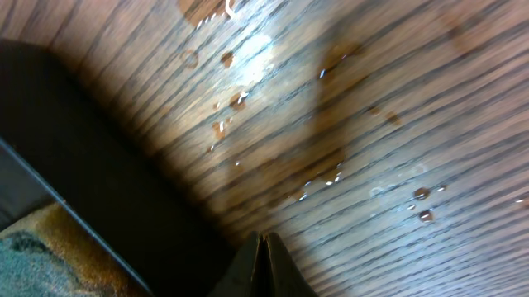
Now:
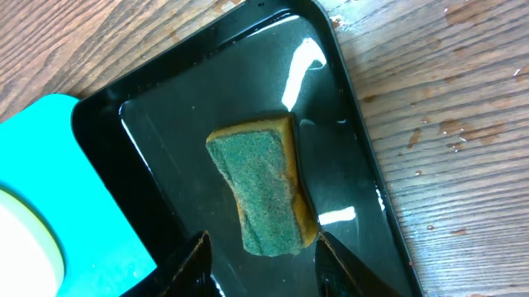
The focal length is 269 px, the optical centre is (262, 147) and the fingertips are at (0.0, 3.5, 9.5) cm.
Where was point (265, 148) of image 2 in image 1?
[21, 264]
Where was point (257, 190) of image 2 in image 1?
out of view
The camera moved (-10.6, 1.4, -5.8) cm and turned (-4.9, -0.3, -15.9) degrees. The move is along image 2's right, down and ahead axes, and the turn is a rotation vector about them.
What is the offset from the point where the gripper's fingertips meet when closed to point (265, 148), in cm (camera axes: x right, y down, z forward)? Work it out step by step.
In image 1: (21, 264)
Lens distortion: small
With the camera's turn undone = (21, 264) rotated by (4.9, 0.3, 15.9) degrees = (10, 170)
Disparity in x = 10 − 265 = -255 px
Pixels from centre = 10 − 262 = -252 px
Depth = (focal length × move right − pixels from centre × move ahead) / disparity = (269 × (-10.6) − (-252) × (-5.8)) / (-255) = (-2851.4 − 1461.6) / (-255) = -4313 / (-255) = 16.9 cm
Right of the camera = (x − centre x) × depth / focal length = (265 − 262) × 16.9 / 269 = 0.2 cm
Down from the camera = (y − centre y) × depth / focal length = (148 − 147) × 16.9 / 269 = 0.1 cm
Offset = (right, down, depth) − fingertips = (0.2, 0.1, 16.9) − (0.0, 3.5, 9.5) = (0.2, -3.4, 7.4) cm
Between the fingers? no
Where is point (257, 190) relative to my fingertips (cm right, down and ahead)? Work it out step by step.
In image 1: out of view, so can't triangulate
Estimated depth ≈ 18.0 cm
Right of the camera = (x − centre x) × depth / focal length = (257 − 262) × 18.0 / 269 = -0.3 cm
Down from the camera = (y − centre y) × depth / focal length = (190 − 147) × 18.0 / 269 = 2.9 cm
Offset = (right, down, depth) − fingertips = (-0.3, 2.9, 18.0) − (0.0, 3.5, 9.5) = (-0.3, -0.6, 8.5) cm
Between the fingers? no
